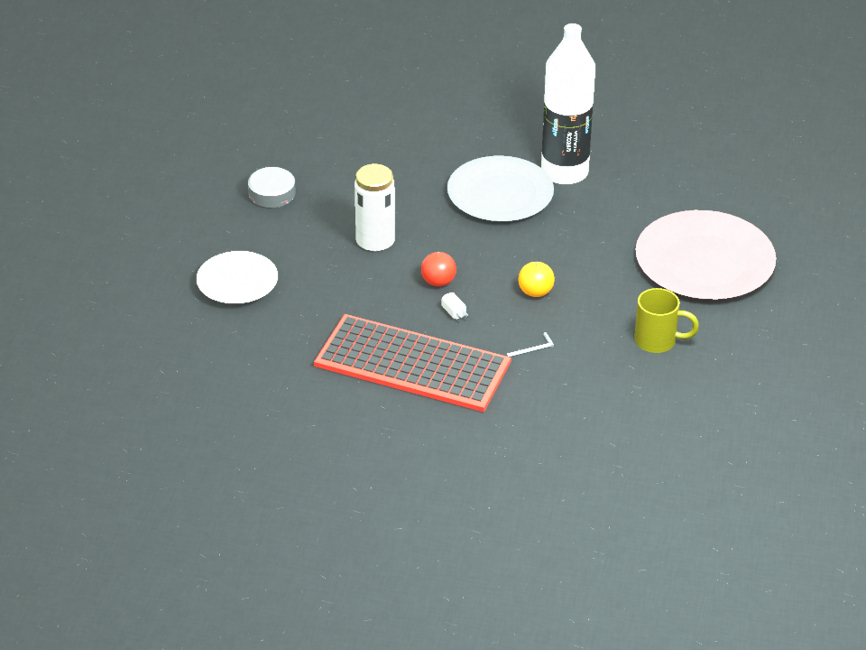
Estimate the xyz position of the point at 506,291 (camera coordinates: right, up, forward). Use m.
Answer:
(0.127, 0.059, 3.752)

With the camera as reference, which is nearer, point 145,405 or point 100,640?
point 100,640

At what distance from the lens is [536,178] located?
397.3 cm

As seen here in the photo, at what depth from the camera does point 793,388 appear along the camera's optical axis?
3570 millimetres

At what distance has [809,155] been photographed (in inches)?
159.38

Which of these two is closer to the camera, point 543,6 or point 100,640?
point 100,640

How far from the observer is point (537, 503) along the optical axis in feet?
11.060

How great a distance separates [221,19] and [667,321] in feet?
4.235

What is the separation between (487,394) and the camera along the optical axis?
11.596ft

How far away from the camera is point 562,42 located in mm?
3823

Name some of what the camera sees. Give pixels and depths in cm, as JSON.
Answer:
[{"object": "mug", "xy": [659, 320], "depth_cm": 358.7}, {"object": "plug", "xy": [454, 306], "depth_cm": 368.0}]

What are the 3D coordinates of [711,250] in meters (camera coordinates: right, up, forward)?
(0.492, 0.132, 3.831)

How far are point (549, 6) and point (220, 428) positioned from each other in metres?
1.367

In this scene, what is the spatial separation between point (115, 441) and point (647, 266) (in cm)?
97.7

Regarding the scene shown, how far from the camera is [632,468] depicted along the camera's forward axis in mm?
3428

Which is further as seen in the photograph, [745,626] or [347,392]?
[347,392]

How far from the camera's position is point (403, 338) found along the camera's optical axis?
3.633 metres

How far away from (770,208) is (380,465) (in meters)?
0.958
